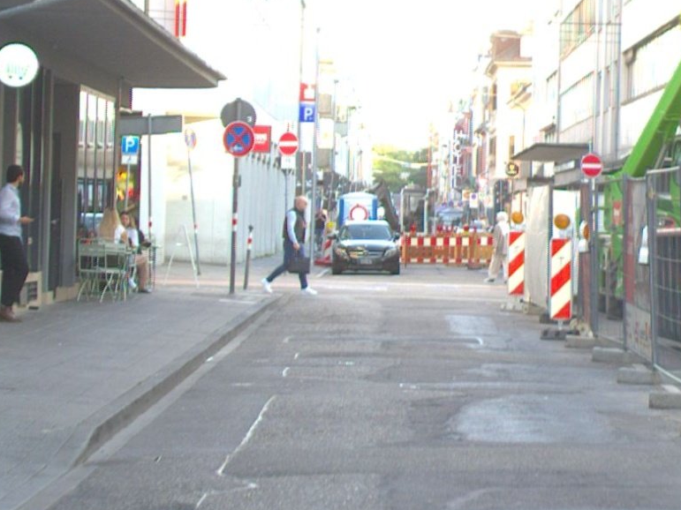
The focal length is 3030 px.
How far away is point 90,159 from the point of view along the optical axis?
4370 cm

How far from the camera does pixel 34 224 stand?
34984mm

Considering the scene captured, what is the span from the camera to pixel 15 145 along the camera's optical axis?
34563 millimetres

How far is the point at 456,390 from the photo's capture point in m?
25.4

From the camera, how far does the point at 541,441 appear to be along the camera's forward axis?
1995 cm

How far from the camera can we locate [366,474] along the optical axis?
1791cm

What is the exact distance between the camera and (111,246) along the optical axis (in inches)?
1701

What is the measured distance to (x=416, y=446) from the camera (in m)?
19.6

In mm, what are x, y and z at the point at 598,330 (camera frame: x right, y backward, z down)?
(3034, -35535, 878)

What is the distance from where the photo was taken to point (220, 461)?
18780 mm
